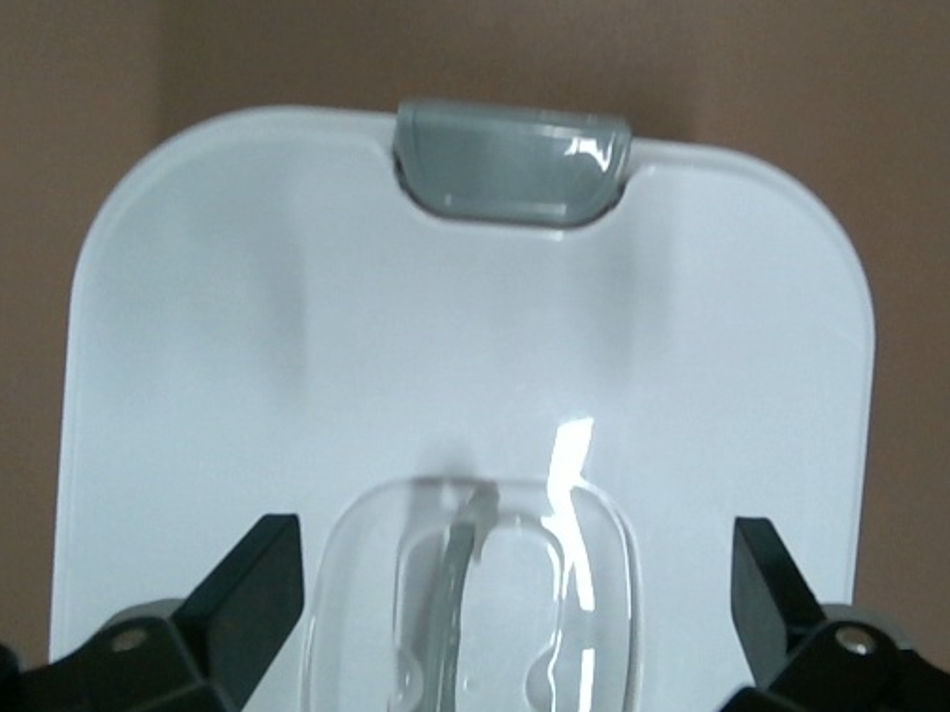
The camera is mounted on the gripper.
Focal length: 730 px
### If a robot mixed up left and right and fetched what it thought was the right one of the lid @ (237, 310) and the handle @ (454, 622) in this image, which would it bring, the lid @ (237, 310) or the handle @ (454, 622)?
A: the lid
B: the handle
A

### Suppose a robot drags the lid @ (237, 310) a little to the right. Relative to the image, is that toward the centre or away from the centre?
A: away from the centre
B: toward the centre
B

